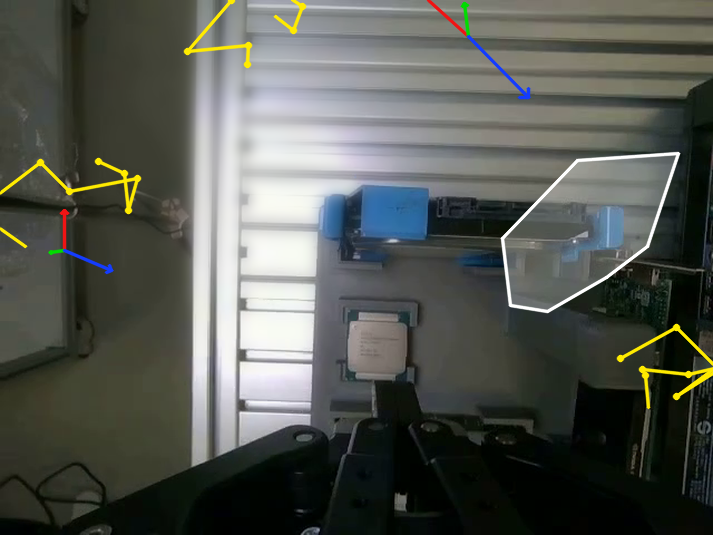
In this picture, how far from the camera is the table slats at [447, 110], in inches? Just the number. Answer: 12.9
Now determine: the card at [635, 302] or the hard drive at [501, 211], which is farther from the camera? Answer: card
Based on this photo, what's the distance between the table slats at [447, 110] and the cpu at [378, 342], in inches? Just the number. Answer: 7.1
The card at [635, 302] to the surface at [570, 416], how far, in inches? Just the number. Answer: 4.2
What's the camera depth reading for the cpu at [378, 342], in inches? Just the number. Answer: 12.4
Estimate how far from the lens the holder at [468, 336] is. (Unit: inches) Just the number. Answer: 12.9
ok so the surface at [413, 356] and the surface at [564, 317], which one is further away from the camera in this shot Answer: surface at [413, 356]
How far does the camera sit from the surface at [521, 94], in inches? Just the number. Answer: 12.8
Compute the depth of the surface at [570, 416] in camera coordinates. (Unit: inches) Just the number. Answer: 12.8
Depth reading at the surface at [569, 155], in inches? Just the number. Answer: 12.8
